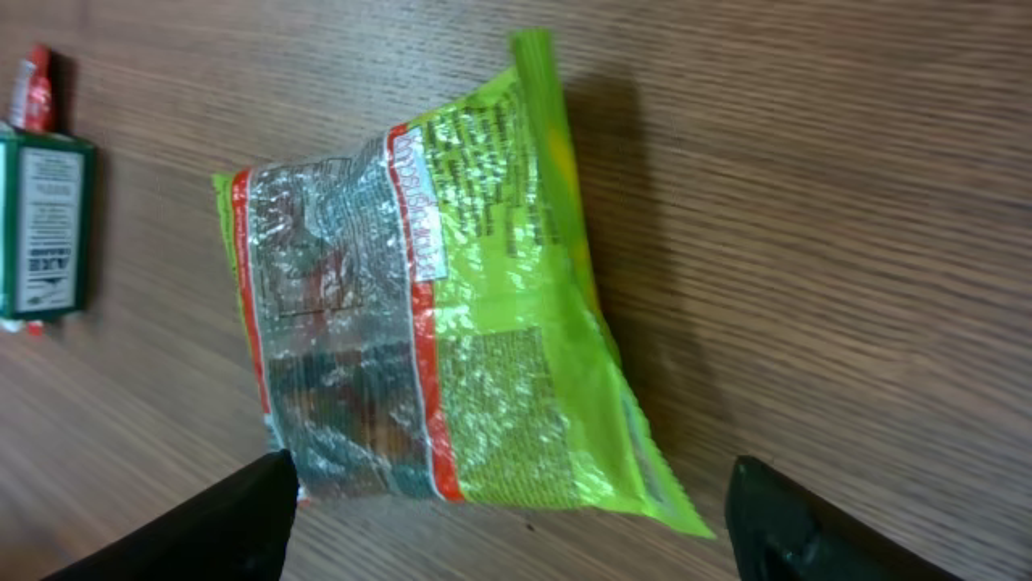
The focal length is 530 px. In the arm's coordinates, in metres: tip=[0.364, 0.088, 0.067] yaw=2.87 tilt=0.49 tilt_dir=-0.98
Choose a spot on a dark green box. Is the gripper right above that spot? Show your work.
Dark green box: at (49, 162)
Where the gripper would land: (584, 394)
Gap right in the picture ≈ -0.265 m
Gap up in the picture ≈ 0.073 m
Picture right, in the arm's axes = (cos(yaw), sin(yaw)) = (cos(2.87), sin(2.87)) = (-0.963, 0.268)
Picture up, in the arm's axes = (-sin(yaw), cos(yaw)) = (-0.268, -0.963)
Move = gap right * picture right + gap up * picture up = -0.265 * (-0.963, 0.268) + 0.073 * (-0.268, -0.963) = (0.236, -0.141) m
Target = tip + move = (0.364, 0.088) + (0.236, -0.141) = (0.600, -0.053) m
Distance to move = sqrt(0.236^2 + (-0.141)^2) = 0.275 m
Lined up (within 0.02 m)? 0.275 >= 0.02, so no
